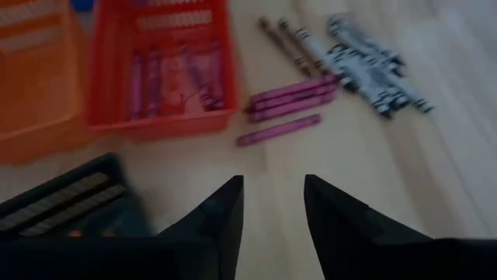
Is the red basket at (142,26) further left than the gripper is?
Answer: yes
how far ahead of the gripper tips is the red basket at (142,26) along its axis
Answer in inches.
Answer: 7.6 inches
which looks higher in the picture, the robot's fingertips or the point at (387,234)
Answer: the robot's fingertips
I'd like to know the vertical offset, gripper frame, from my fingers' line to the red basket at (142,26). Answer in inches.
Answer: up: 3.0 inches
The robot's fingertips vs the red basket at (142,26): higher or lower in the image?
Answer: lower
